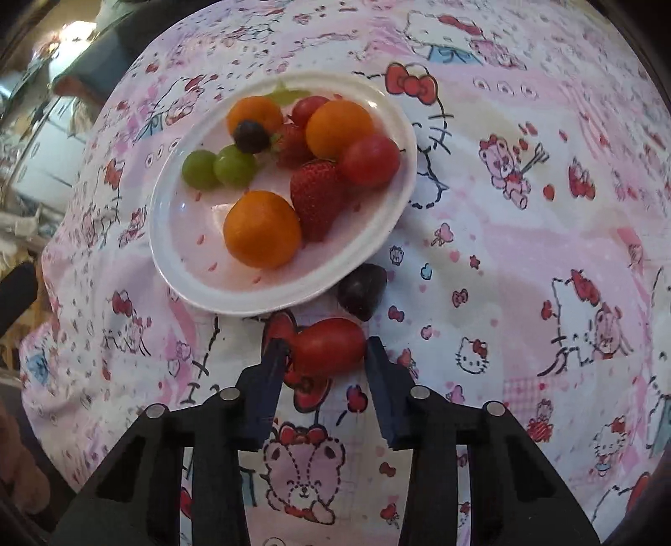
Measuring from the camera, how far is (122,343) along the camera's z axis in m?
0.168

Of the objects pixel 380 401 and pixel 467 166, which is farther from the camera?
pixel 467 166

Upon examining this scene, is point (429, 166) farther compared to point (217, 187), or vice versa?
point (217, 187)

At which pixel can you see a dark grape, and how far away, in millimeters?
[251, 135], 146 millimeters

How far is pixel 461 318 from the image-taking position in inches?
4.41

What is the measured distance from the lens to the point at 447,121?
135 millimetres

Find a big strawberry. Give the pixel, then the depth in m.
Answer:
(317, 199), 0.135 m

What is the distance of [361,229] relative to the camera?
13.2cm

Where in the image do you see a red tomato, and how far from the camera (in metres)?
(328, 345), 0.114 metres

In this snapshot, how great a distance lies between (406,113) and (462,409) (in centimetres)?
17.6

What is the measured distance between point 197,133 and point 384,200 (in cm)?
17.7

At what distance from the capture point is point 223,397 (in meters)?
0.075

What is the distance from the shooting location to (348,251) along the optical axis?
0.127 metres

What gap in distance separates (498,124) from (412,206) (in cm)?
9.2

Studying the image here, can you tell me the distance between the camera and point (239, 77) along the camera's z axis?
20.2cm

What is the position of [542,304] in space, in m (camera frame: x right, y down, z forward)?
(0.105, 0.012, 0.091)

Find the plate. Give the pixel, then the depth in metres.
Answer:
[168, 235], 0.167 metres

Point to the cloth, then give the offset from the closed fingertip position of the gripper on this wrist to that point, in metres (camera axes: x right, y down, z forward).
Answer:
(524, 235), offset (0.108, -0.060, -0.020)

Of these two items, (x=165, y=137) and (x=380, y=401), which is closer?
(x=380, y=401)

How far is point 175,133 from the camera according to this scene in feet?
0.656

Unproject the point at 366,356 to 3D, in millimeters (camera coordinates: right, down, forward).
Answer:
(19, 35, 112)

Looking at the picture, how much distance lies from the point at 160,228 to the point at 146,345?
92mm
